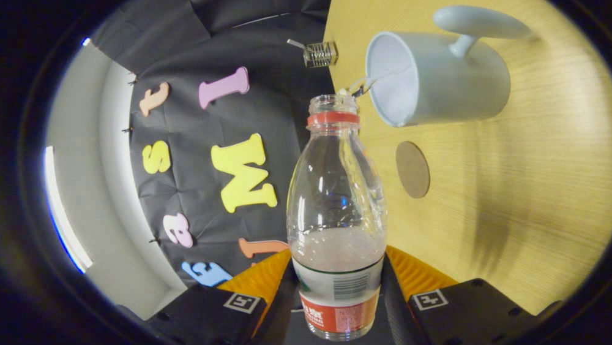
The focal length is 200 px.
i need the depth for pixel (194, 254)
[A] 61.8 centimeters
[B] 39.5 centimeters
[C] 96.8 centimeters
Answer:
[C] 96.8 centimeters
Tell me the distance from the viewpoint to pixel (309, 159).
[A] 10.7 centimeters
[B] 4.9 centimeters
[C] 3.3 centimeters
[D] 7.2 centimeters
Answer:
[A] 10.7 centimeters
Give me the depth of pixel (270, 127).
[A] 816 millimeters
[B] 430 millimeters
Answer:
[A] 816 millimeters
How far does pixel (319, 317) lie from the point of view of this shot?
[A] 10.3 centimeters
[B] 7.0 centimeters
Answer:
[A] 10.3 centimeters
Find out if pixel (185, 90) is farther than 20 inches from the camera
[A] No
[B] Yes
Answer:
[B] Yes
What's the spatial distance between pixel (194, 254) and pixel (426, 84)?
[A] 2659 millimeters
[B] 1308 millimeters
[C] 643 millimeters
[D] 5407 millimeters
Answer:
[B] 1308 millimeters
